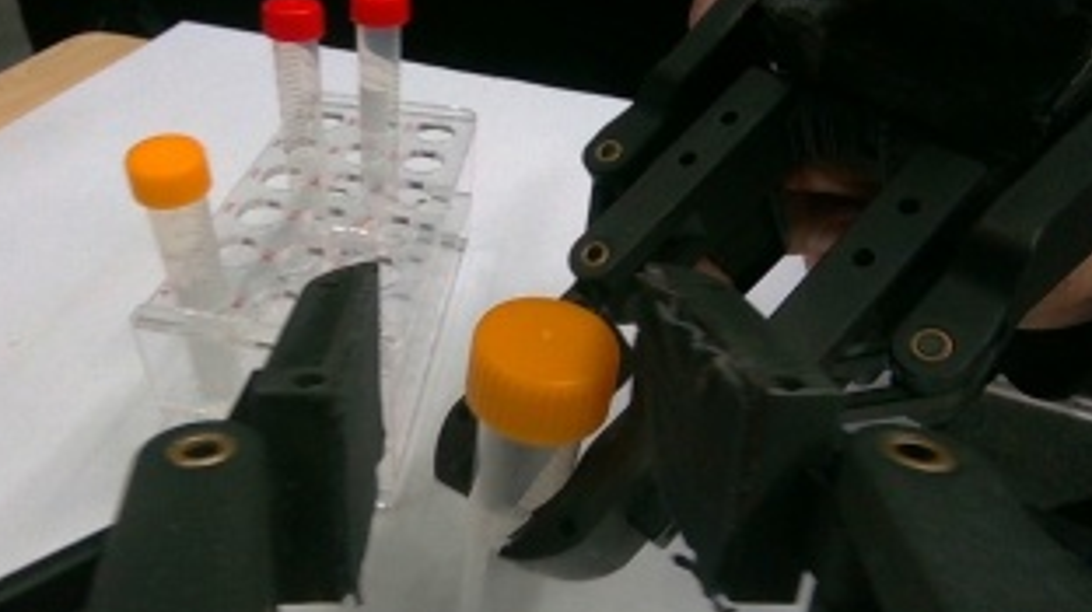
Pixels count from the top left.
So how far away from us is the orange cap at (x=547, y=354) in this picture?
10.6 centimetres
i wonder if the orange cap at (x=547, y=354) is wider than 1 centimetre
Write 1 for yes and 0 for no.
1
